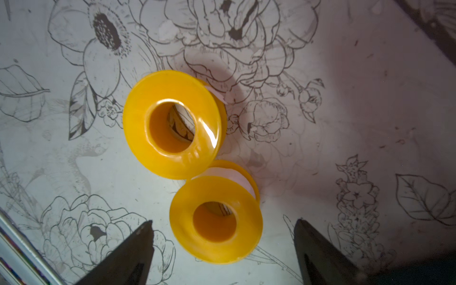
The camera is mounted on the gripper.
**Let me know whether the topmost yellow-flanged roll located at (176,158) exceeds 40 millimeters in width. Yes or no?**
Yes.

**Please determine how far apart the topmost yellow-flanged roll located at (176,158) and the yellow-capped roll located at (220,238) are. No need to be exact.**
About 56 millimeters.

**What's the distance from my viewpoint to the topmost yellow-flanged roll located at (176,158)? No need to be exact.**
About 95 millimeters.

